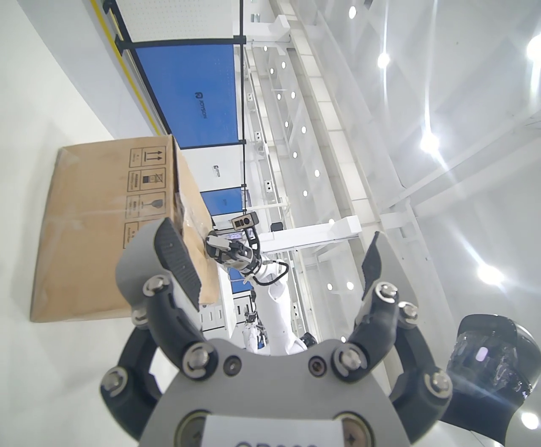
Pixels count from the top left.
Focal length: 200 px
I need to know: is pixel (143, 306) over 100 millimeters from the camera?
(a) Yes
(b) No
b
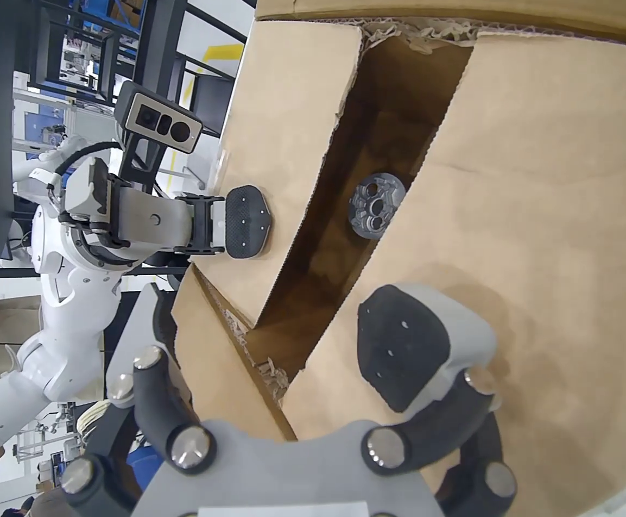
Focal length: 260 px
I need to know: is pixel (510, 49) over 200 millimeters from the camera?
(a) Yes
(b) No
b
